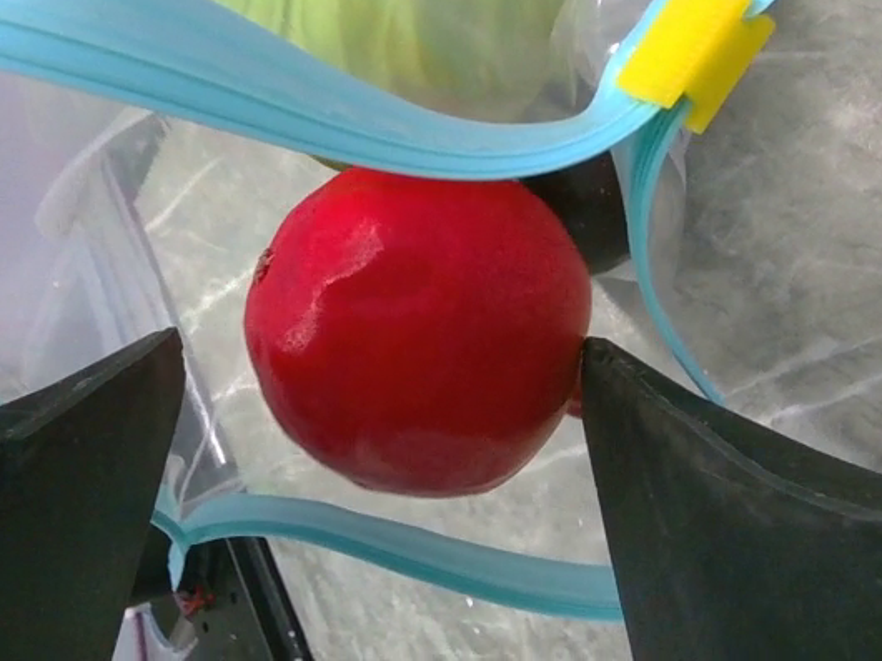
What is the distance between the camera and the red fruit @ (420, 295)? Use m.
0.126 metres

Work out how far left or right the red fruit @ (420, 295) is from the claw. Use m.
Right 0.008 metres

